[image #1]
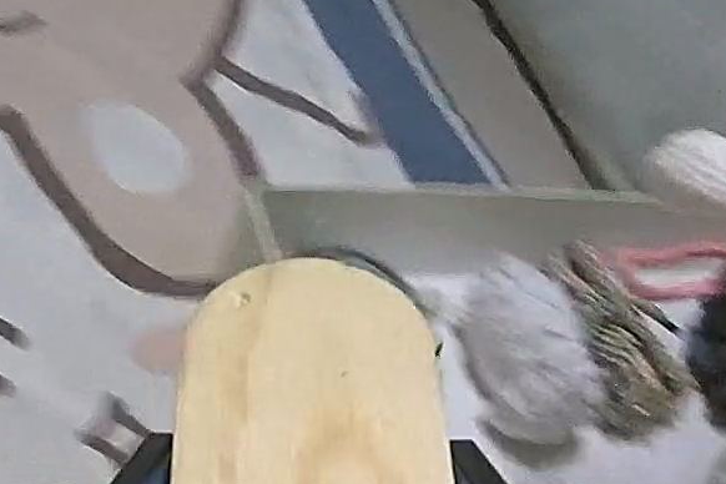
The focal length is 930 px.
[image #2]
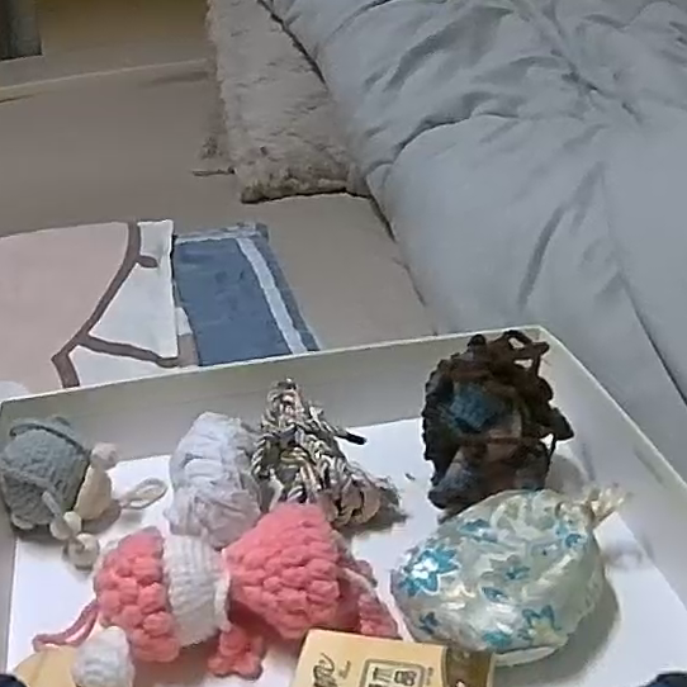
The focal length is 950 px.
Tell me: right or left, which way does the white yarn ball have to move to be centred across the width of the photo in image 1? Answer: left
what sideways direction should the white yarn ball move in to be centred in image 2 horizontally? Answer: right
